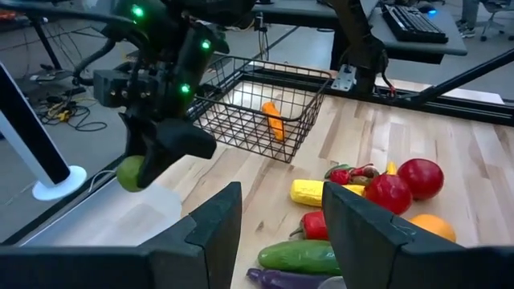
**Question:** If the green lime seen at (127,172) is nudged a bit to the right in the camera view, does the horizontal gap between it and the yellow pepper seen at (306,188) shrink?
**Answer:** yes

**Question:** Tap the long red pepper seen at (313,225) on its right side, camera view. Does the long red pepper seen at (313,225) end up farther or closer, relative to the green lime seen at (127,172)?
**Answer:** closer

